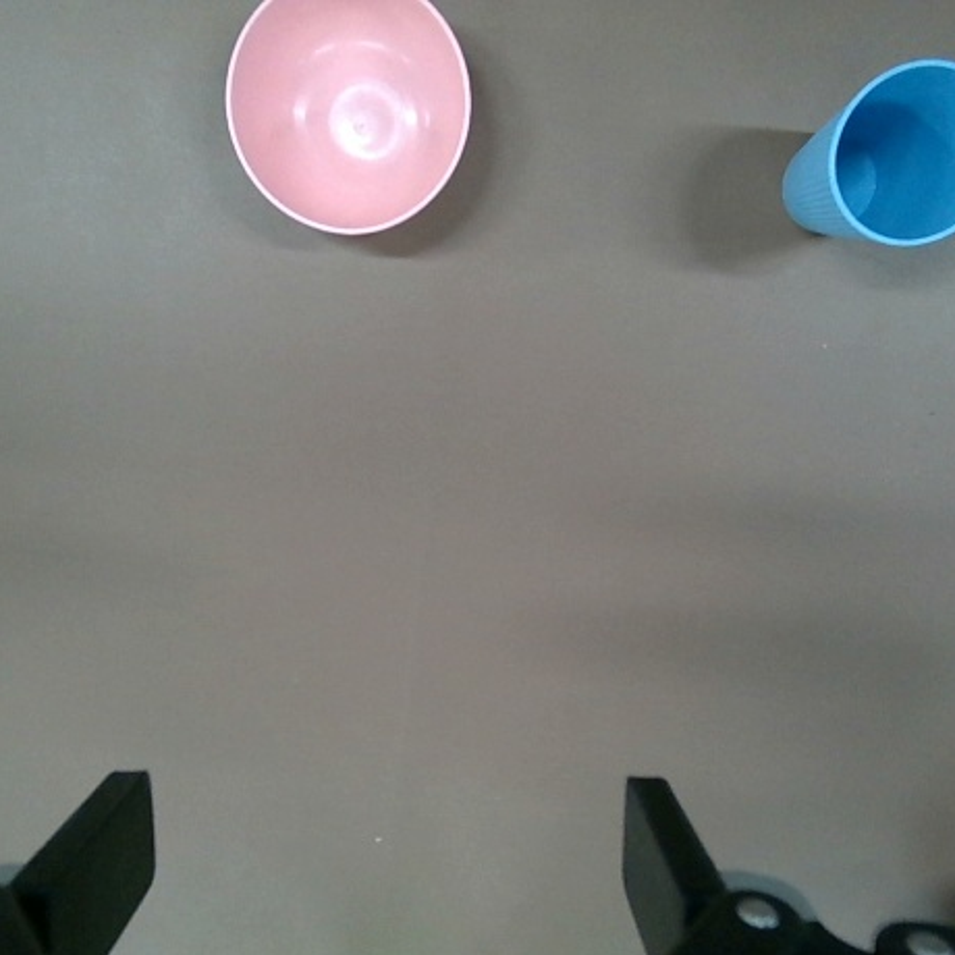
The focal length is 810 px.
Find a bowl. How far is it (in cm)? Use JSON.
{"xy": [349, 92], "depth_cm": 47.6}
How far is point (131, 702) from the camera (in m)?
0.599
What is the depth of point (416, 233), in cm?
50.5
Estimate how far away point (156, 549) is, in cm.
56.7
